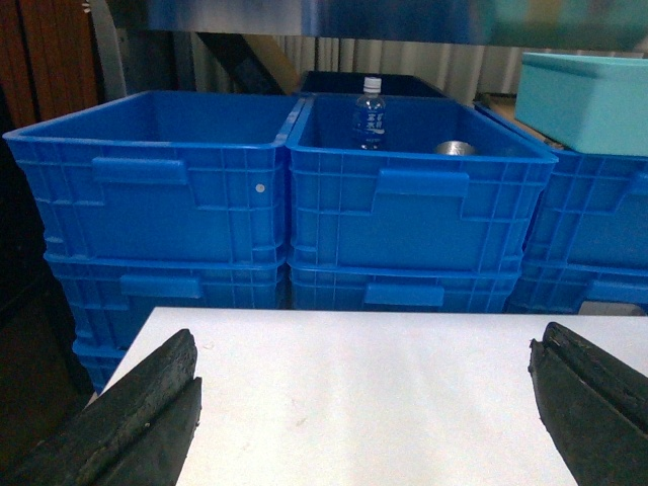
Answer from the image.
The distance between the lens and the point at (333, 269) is 21 in.
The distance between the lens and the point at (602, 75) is 18 in.
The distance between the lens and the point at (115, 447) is 3 in.
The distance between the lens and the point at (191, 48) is 42 in.
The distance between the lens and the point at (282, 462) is 14 in.
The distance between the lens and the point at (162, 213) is 19 in.
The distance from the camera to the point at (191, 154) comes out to 18 in.
